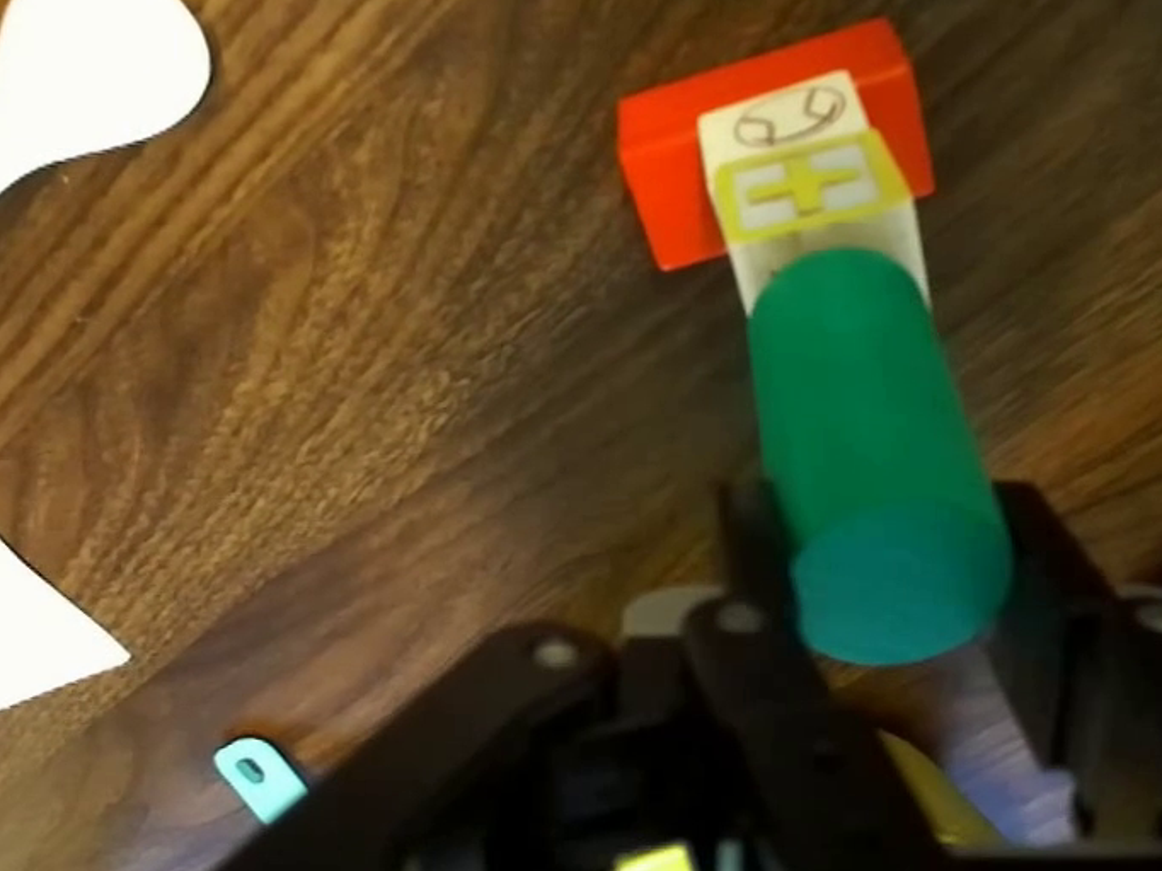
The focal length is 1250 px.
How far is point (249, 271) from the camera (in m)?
0.30
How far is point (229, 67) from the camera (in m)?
0.27
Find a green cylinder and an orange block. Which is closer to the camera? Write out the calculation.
Green cylinder: at (868, 447), depth ≈ 15.8 cm
Orange block: at (656, 118), depth ≈ 25.7 cm
Compare the depths: 15.8 < 25.7
Answer: green cylinder
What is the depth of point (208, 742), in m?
0.40
